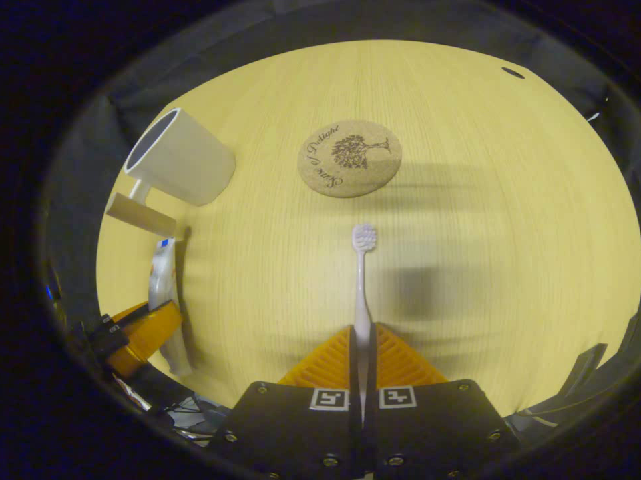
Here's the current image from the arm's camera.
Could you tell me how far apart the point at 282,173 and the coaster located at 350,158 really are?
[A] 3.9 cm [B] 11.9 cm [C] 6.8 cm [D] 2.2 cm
[C] 6.8 cm
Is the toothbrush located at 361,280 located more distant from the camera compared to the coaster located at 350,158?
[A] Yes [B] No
[B] No
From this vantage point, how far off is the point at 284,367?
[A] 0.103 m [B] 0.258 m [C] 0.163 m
[C] 0.163 m
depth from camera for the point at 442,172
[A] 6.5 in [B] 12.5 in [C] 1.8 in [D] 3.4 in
[A] 6.5 in
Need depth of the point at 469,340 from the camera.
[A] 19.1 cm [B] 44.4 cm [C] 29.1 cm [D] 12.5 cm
[D] 12.5 cm
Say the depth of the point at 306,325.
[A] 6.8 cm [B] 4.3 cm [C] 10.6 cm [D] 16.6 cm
[D] 16.6 cm
